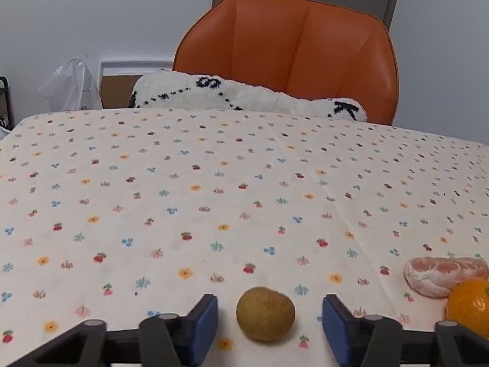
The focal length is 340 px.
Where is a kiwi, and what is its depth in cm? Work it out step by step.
Pixel: (265, 314)
Endpoints: (236, 306), (293, 325)
Size in pixels = √((293 − 236)² + (325 − 306)²) = 60 px
Real size ≈ 2.8 cm
Depth = focal length × real size ÷ size in pixels = 340 × 2.8 ÷ 60 = 15.9 cm
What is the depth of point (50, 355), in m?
0.074
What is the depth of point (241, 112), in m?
0.397
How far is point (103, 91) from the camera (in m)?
1.326
